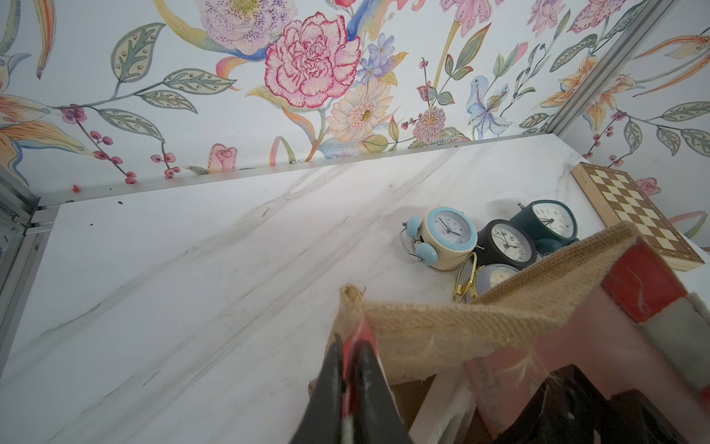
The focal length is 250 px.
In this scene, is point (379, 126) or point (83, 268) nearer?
point (83, 268)

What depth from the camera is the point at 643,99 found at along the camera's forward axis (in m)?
0.593

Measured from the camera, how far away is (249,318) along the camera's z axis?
30.2 cm

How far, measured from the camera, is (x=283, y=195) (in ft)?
1.378

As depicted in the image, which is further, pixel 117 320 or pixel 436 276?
pixel 436 276

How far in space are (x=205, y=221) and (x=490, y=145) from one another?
65.1 cm

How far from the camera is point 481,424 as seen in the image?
0.255 meters

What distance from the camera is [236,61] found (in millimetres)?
342

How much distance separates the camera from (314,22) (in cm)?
34.8

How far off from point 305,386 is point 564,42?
0.803 meters

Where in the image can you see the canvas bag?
[461,319]

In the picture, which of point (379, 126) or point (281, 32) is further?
point (379, 126)

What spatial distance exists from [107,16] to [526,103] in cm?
82.6

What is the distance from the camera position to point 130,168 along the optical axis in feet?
1.266

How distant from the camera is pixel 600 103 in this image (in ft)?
2.174

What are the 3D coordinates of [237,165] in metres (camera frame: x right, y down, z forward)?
(-0.207, -0.086, 0.451)

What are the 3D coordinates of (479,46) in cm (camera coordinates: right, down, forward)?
(24.9, -31.0, 48.5)

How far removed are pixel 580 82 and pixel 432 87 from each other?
0.488m
